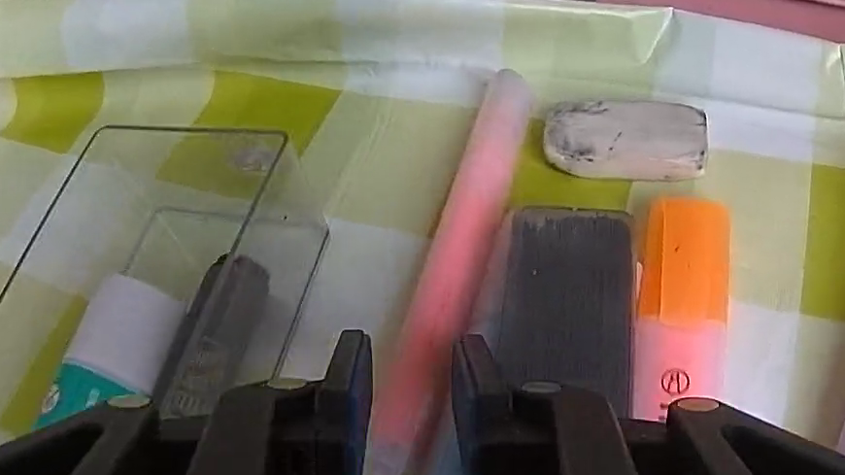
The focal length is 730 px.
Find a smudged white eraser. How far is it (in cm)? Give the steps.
Position in the image: (627, 141)
Edges: (542, 140), (708, 140)
Size in the image = 708 - 542 = 166 px
True size ≈ 5.1 cm
Depth = focal length · true size / size in the image = 730 · 5.1 / 166 = 22.4 cm
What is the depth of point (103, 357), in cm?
17.2
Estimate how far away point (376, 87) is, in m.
0.26
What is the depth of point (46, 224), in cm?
25.7
